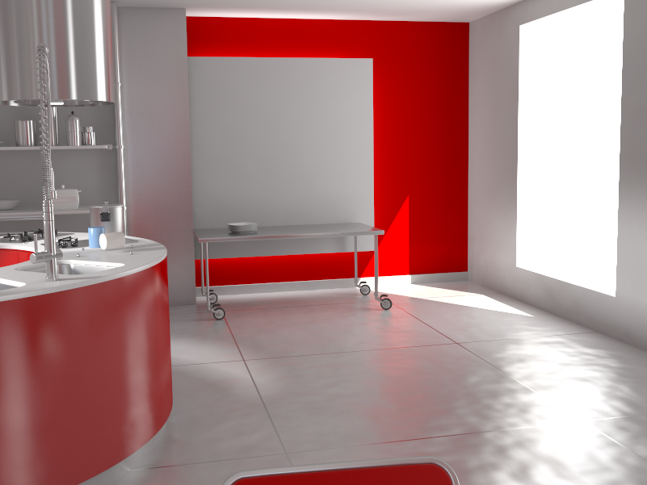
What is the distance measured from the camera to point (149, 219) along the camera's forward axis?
20.5 feet

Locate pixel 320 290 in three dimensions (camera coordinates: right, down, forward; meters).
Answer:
(-0.03, 0.47, 7.02)

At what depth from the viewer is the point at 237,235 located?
5856 millimetres

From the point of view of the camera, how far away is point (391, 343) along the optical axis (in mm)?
5076

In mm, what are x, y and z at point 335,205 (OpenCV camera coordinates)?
(113, -348, 6701)

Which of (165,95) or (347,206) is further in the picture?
(347,206)

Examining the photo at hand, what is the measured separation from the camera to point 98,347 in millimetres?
2823

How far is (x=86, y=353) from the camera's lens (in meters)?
2.77

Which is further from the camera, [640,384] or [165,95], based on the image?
[165,95]

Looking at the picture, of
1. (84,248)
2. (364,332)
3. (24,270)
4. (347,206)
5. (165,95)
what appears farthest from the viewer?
(347,206)

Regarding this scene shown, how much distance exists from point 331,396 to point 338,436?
555 mm

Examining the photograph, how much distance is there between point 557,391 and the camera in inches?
159

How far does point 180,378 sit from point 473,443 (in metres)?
1.86

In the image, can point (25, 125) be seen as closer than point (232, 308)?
Yes

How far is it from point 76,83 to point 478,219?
4.48m

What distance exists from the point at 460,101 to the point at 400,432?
14.7 feet

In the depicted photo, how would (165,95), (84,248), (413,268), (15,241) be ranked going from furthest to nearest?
(413,268) > (165,95) > (15,241) > (84,248)

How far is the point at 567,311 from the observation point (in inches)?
224

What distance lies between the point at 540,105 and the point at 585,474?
402 cm

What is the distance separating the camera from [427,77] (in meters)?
7.07

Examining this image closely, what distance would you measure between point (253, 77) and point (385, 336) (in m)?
2.66

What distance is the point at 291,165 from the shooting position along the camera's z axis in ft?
21.5

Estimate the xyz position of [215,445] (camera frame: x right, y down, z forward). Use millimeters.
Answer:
(-506, 950, 3355)
